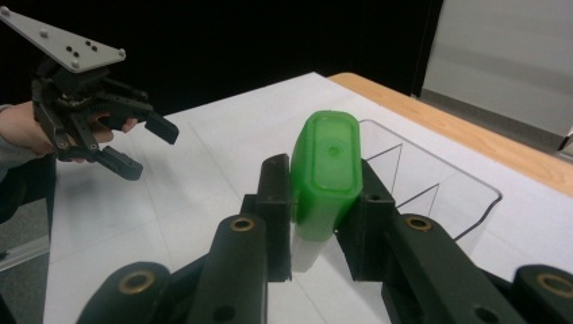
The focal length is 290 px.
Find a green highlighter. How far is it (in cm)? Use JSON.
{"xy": [327, 162], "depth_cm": 8.2}
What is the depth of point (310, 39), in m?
1.169
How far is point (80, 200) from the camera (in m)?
0.366
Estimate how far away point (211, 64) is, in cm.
97.3
